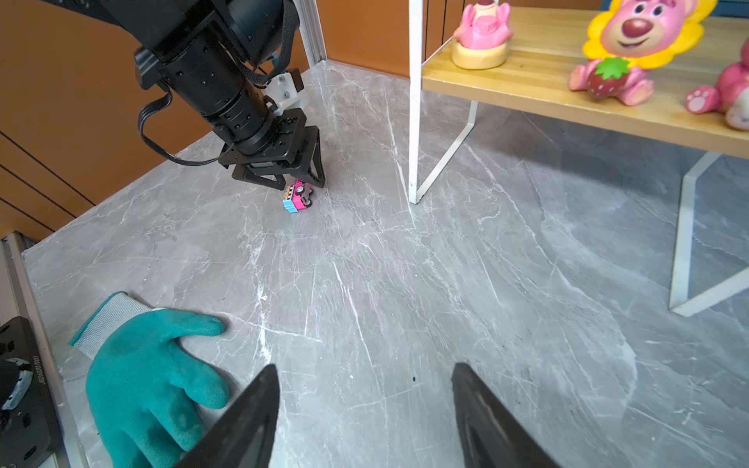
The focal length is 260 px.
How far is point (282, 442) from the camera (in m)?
0.232
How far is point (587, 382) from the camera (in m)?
0.229
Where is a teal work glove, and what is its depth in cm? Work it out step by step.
Location: (144, 382)
Edges: (87, 393), (226, 384)
Span in pixels = √((226 − 87)² + (393 − 384)²) = 139 px
Real span ≈ 13.9 cm
Distance from the camera = focal length × real span / span in pixels = 260 × 13.9 / 139 = 26.0 cm
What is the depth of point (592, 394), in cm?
22.3
